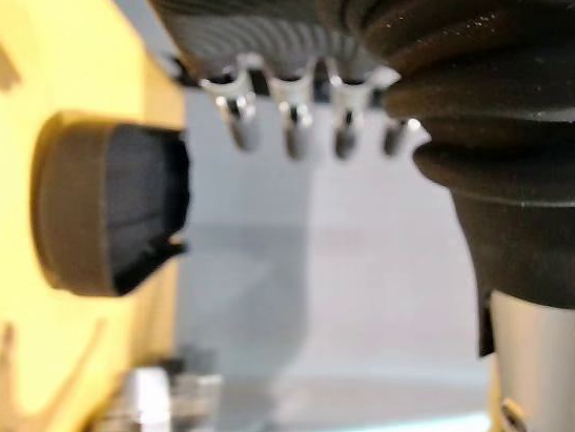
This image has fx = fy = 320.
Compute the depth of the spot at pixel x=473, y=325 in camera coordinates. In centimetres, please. 87.4 cm.
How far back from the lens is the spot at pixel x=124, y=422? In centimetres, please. 29.7 cm.
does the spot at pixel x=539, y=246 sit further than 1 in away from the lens yes
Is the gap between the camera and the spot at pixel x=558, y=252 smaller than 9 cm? yes
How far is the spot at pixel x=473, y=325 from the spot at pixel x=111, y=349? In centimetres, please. Around 90.5 cm.
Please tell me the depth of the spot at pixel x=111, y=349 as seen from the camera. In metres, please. I'd say 0.338 m.
